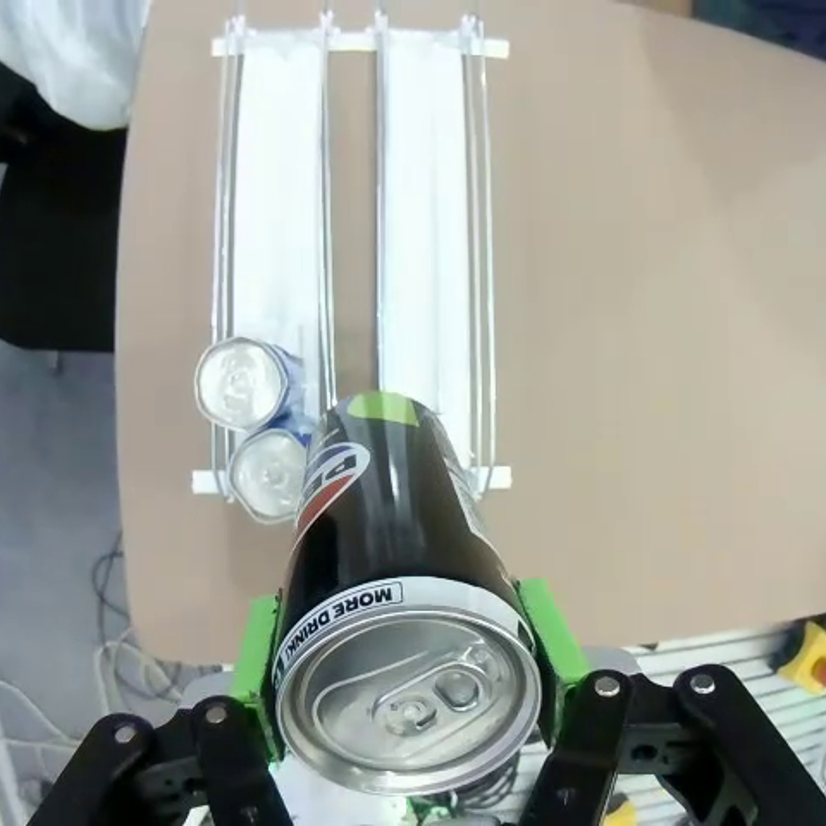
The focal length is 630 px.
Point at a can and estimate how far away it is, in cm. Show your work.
Position in the image: (246, 377)
Endpoints: (248, 338), (248, 429)
Span in the image = 429 - 338 = 91 px
True span ≈ 5.0 cm
Depth = focal length × true span / span in the image = 630 × 5.0 / 91 = 34.6 cm
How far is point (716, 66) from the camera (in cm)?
46.8
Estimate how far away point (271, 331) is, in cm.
46.8
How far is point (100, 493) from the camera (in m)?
1.366
